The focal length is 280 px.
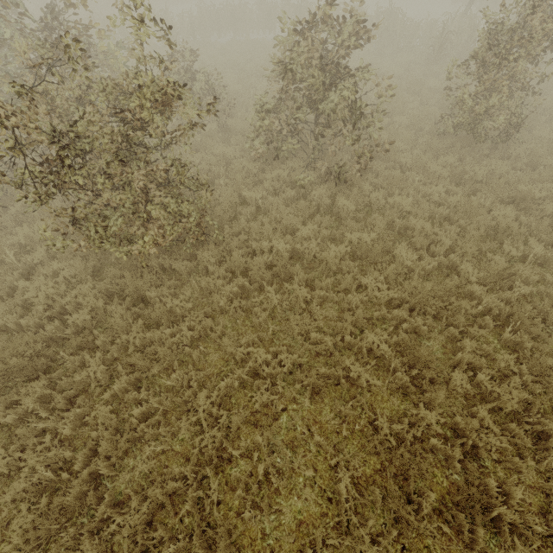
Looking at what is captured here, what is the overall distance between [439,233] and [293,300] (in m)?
3.90

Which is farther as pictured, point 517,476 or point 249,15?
point 249,15

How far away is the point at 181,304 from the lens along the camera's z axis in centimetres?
512

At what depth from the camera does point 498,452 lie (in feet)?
13.3

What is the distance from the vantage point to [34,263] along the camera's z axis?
649 cm

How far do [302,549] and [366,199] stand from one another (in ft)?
23.1

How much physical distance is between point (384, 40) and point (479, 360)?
18502mm

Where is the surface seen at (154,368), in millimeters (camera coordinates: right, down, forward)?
(-2036, 1533, 4605)

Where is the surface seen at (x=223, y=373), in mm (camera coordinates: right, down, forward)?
(-938, 1715, 4879)

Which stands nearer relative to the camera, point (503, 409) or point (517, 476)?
point (517, 476)

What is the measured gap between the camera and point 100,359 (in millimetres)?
4824

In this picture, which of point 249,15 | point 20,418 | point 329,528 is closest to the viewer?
point 329,528

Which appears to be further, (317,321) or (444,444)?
(317,321)

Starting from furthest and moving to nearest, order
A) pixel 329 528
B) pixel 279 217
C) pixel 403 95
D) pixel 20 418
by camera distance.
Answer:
pixel 403 95
pixel 279 217
pixel 20 418
pixel 329 528

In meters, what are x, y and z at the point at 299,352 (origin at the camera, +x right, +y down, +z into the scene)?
(0.40, 1.33, 4.88)

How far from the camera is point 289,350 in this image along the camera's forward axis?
5.01 meters

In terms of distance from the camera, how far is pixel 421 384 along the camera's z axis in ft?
15.3

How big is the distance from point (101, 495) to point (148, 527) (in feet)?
2.73

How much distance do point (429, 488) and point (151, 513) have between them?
3800 millimetres

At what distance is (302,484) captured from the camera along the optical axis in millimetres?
3883

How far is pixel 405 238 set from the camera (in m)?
6.50

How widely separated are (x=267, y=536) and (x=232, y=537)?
52cm

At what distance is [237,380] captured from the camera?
467 centimetres
